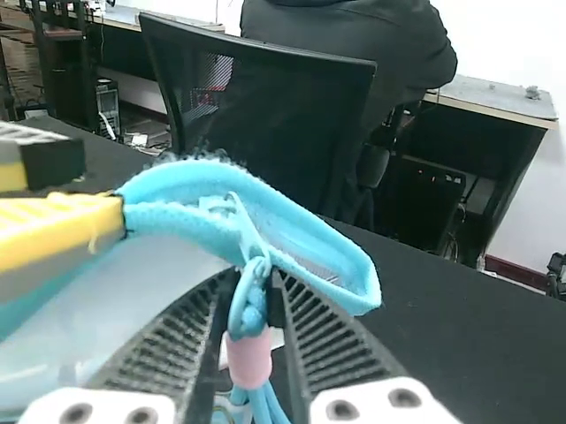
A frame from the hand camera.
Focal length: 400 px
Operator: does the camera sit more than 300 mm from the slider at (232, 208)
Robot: no
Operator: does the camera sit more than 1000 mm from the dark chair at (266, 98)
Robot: no
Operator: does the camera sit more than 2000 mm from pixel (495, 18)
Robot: no
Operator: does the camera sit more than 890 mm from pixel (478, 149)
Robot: yes
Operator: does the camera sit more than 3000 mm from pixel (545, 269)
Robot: no
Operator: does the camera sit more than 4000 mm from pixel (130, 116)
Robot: no
